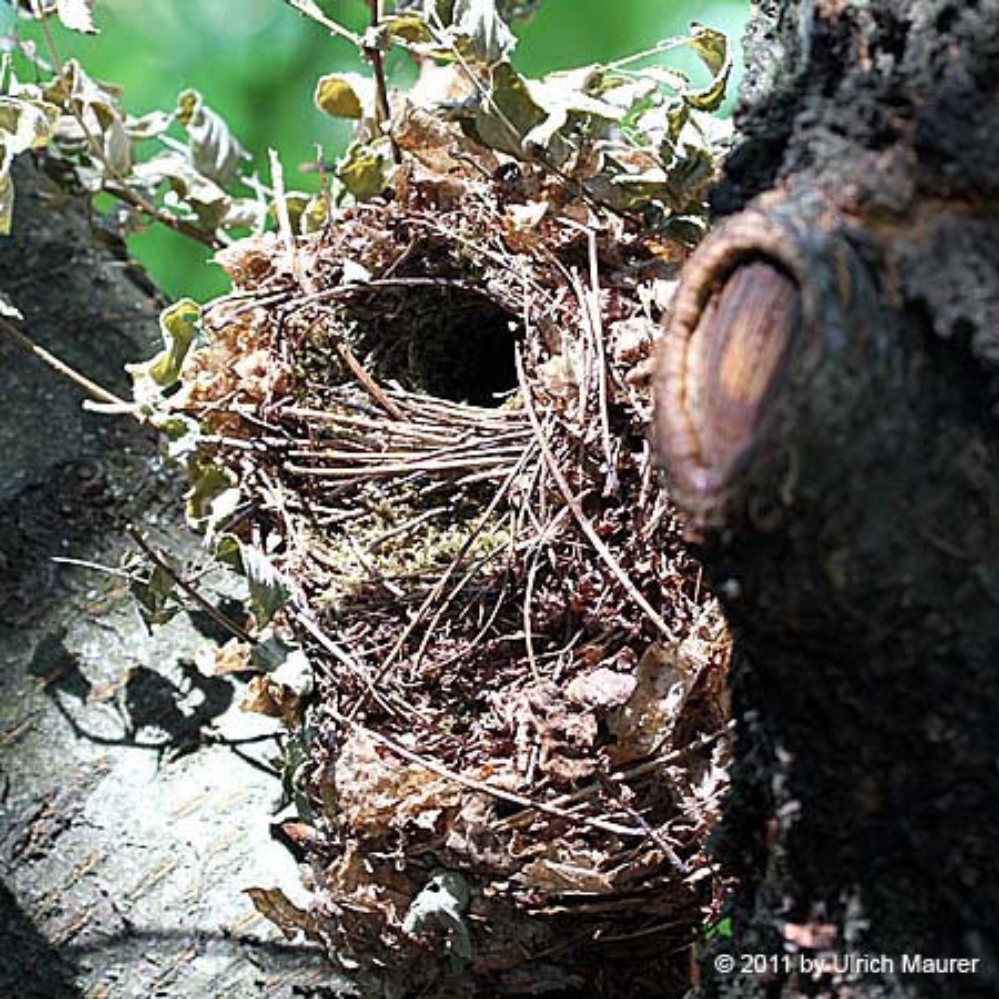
The sunlit leaf @ (715, 63) and the green leaf @ (172, 351): distance (metres)? Answer in JSON. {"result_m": 0.145}
The twig @ (489, 786) and the nest entrance hole @ (447, 345): distance (metres)? Answer in JSON. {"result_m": 0.131}
The spot at (3, 396) and the spot at (212, 420): distance (metres)? Answer in JSON. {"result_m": 0.081}
The spot at (580, 247) and the spot at (283, 427): distance (metres)? Answer in JSON. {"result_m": 0.079}
